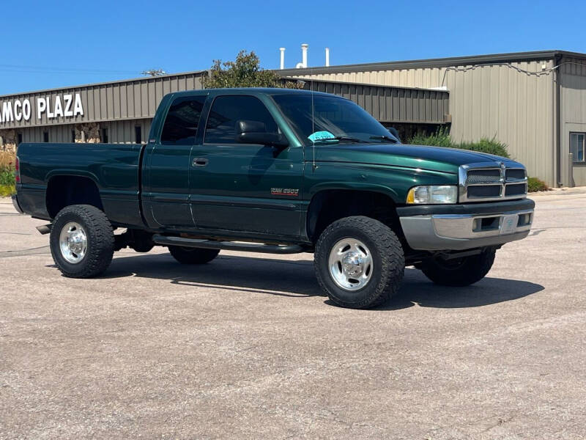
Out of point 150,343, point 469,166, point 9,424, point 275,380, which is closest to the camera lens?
point 9,424

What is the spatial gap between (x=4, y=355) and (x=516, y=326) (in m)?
3.92

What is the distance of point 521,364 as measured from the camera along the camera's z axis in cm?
565

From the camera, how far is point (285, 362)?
5.70 meters

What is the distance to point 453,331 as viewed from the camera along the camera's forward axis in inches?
264

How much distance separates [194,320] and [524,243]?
7.24 meters

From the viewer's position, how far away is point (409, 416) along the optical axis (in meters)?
4.55

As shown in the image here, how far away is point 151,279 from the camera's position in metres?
9.75

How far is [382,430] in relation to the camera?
4332 mm

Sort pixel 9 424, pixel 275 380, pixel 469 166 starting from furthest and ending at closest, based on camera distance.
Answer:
pixel 469 166
pixel 275 380
pixel 9 424

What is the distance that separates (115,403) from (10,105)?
115ft

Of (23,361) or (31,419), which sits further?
(23,361)

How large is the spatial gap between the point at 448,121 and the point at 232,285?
26.7 m

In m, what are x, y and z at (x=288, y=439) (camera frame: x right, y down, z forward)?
(-0.02, 1.08, 4.20)

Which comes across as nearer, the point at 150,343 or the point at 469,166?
the point at 150,343

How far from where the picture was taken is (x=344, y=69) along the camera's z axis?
38.5 meters

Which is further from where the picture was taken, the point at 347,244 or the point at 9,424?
the point at 347,244

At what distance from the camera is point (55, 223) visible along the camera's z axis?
9781 millimetres

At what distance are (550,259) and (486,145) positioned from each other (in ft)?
68.7

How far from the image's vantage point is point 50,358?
584 cm

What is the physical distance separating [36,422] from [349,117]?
5.19 metres

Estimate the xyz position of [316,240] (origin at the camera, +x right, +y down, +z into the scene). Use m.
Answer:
(0.23, 0.20, 8.23)

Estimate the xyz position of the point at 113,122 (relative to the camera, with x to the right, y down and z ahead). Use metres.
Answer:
(-6.83, -3.71, 32.47)
